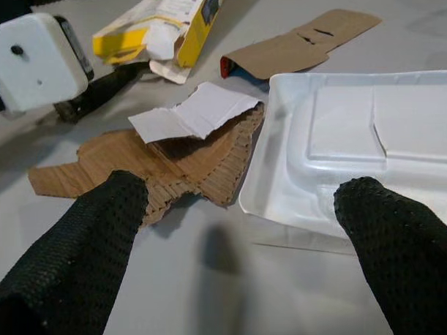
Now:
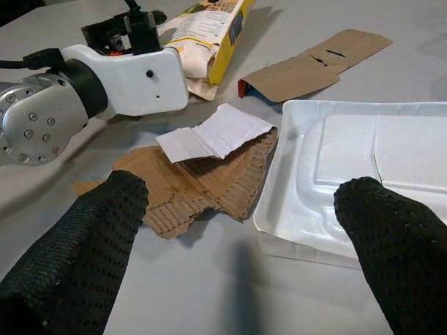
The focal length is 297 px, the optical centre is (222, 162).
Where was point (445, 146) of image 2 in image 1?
out of view
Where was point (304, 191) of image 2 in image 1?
[296, 168]
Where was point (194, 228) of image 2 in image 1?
[171, 216]
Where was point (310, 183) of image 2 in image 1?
[303, 159]
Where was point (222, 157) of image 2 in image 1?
[203, 137]
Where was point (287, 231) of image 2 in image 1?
[278, 214]
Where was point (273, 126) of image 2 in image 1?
[259, 101]
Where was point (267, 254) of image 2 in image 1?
[254, 242]
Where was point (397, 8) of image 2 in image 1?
out of view
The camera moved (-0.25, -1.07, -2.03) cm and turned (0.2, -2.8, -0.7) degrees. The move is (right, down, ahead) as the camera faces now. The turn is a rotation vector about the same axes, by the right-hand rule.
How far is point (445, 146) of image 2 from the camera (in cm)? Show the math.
Match in image 1: out of view, so can't triangulate
Depth by eye ≈ 14.1 cm
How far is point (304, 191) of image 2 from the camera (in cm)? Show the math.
Match in image 1: (296, 168)
Lens distortion: small
Corrected for the turn = (296, 168) rotated by (-0.2, 2.8, 0.7) degrees = (312, 170)
Disparity in y = 170 − 191 = -21 px
Pixels from centre = 170 − 162 = 8 px
Depth = (focal length × move down − pixels from centre × move ahead) ÷ disparity = (297 × (-1.07) − 8 × (-2.03)) ÷ (-21) = (-317.79 − (-16.24)) ÷ (-21) = -301.55 ÷ (-21) = 14.4 cm
